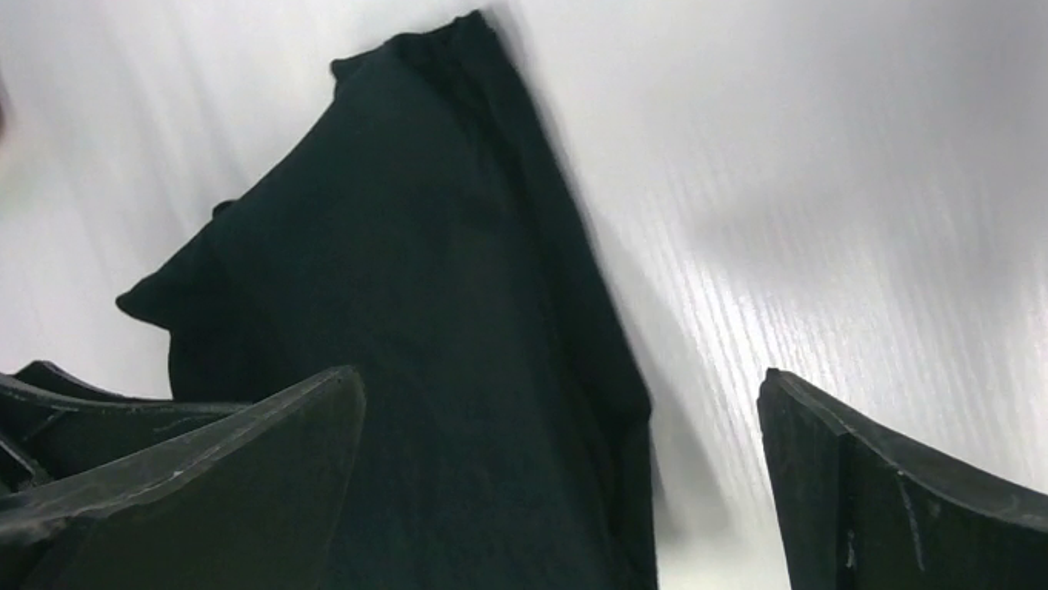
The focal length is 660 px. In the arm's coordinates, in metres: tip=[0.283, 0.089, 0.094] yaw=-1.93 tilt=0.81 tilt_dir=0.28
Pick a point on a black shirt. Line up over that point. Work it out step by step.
Black shirt: pixel (425, 372)
Spot straight below the gripper: (694, 306)
Gap right in the picture ~ -0.114 m
Gap up in the picture ~ -0.042 m
Picture right, in the arm's axes = (cos(yaw), sin(yaw)) = (cos(-1.93), sin(-1.93)) = (-0.352, -0.936)
Picture up, in the arm's axes = (-sin(yaw), cos(yaw)) = (0.936, -0.352)
Move = gap right * picture right + gap up * picture up = -0.114 * (-0.352, -0.936) + (-0.042) * (0.936, -0.352) = (0.001, 0.121) m
New position = tip + move = (0.283, 0.089) + (0.001, 0.121) = (0.284, 0.210) m
Distance to move = sqrt(0.001**2 + 0.121**2) = 0.121 m
Lined up already (within 0.02 m)? 0.121 >= 0.02, so no
